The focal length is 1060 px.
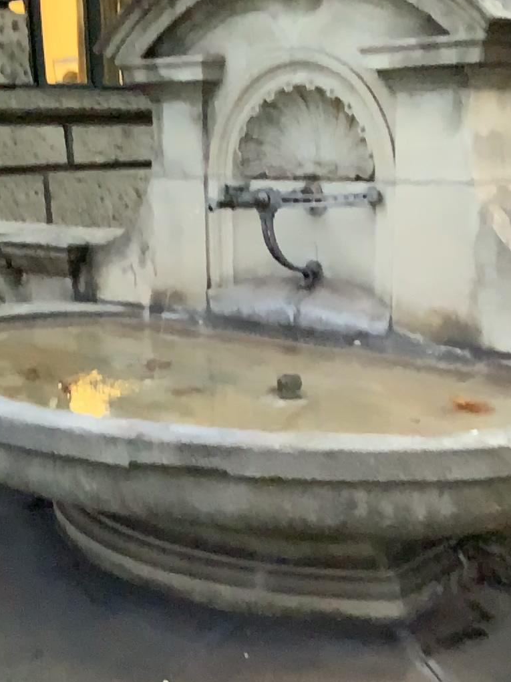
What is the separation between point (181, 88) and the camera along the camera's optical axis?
435cm

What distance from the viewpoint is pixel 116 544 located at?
3.63 meters

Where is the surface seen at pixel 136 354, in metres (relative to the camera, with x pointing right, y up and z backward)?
(-0.53, -0.06, -4.70)

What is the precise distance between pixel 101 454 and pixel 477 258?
4.96 feet

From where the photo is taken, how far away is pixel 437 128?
3.55m

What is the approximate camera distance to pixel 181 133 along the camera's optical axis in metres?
4.42

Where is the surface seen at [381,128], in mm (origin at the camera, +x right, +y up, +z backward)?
(442, 738, -3776)

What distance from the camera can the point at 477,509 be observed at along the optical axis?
2724 mm

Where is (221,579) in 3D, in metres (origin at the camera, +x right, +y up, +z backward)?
(-0.11, -0.80, -3.49)

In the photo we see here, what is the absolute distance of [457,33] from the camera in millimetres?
3397

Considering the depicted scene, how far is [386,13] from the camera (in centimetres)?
361

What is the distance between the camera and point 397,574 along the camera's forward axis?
3.41 m

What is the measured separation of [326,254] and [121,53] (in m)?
1.17

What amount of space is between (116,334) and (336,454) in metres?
2.30

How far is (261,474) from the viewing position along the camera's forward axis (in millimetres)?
2697
